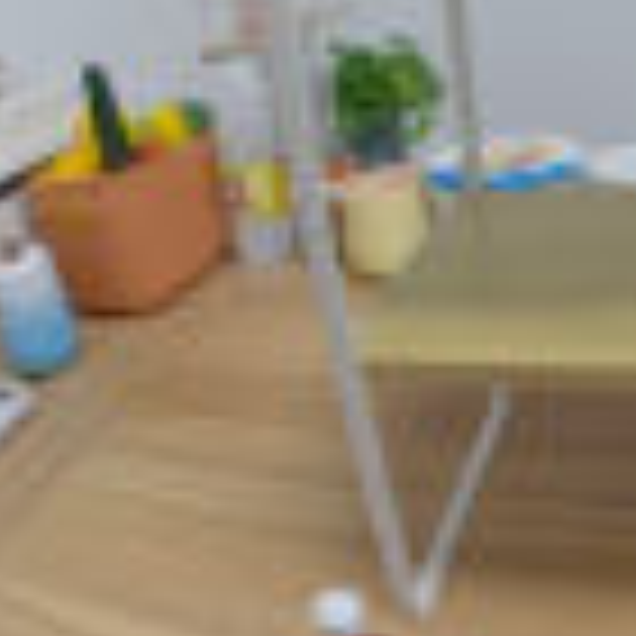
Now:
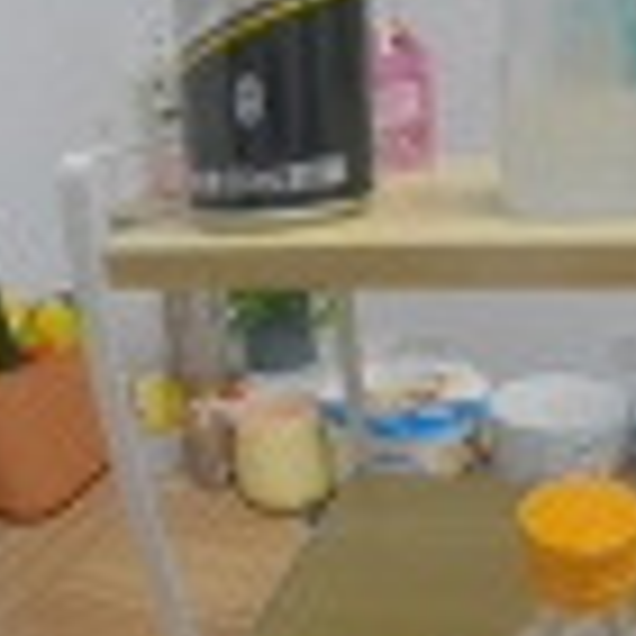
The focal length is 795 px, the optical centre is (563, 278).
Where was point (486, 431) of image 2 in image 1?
[581, 194]
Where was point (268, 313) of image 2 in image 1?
[363, 132]
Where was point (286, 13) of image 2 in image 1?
out of view
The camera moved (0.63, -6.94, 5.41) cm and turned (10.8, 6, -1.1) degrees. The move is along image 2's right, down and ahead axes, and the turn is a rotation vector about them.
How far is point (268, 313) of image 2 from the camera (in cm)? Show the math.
Match in image 1: (363, 132)
Lens distortion: too large to triangulate
Estimated depth ≈ 138.4 cm
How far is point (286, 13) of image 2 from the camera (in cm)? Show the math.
Match in image 1: out of view, so can't triangulate
Estimated depth ≈ 18.4 cm
